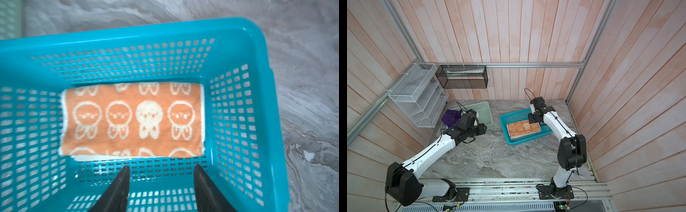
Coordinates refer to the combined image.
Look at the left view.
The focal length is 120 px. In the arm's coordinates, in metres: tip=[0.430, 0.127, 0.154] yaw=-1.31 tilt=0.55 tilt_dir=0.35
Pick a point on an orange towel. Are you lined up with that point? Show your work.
Orange towel: at (131, 119)
Spot straight below the gripper: (164, 139)
Error right in the picture ≈ -0.059 m
Error up in the picture ≈ 0.033 m
Picture right, in the arm's axes = (cos(yaw), sin(yaw)) = (cos(-1.31), sin(-1.31)) = (0.258, -0.966)
Picture up, in the arm's axes = (-sin(yaw), cos(yaw)) = (0.966, 0.258)
Move = error right × picture right + error up × picture up = -0.059 × (0.258, -0.966) + 0.033 × (0.966, 0.258) = (0.017, 0.066) m
New position = tip + move = (0.430, 0.127) + (0.017, 0.066) = (0.447, 0.193) m
Distance to move = √(0.017² + 0.066²) = 0.068 m
Lined up (within 0.02 m)? 0.068 ≥ 0.02, so no
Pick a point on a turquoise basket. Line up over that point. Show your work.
Turquoise basket: at (128, 31)
Spot straight below the gripper: (164, 139)
Error right in the picture ≈ -0.040 m
Error up in the picture ≈ 0.136 m
Picture right, in the arm's axes = (cos(yaw), sin(yaw)) = (cos(-1.31), sin(-1.31)) = (0.258, -0.966)
Picture up, in the arm's axes = (-sin(yaw), cos(yaw)) = (0.966, 0.258)
Move = error right × picture right + error up × picture up = -0.040 × (0.258, -0.966) + 0.136 × (0.966, 0.258) = (0.121, 0.074) m
New position = tip + move = (0.430, 0.127) + (0.121, 0.074) = (0.551, 0.201) m
Distance to move = √(0.121² + 0.074²) = 0.142 m
Already lined up (within 0.02 m)? 0.142 ≥ 0.02, so no
